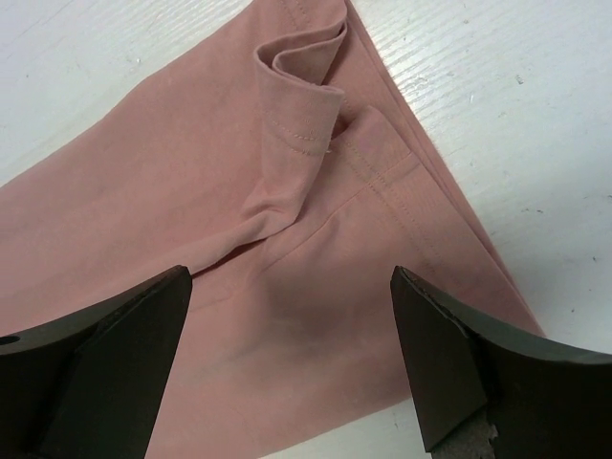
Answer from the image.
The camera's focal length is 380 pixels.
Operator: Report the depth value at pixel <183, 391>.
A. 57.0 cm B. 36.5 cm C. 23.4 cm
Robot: C. 23.4 cm
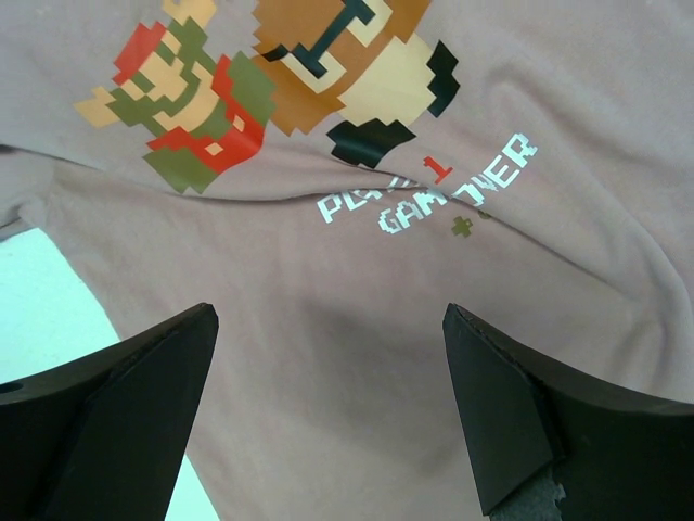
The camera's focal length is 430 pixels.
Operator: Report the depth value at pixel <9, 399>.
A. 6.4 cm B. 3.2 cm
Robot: A. 6.4 cm
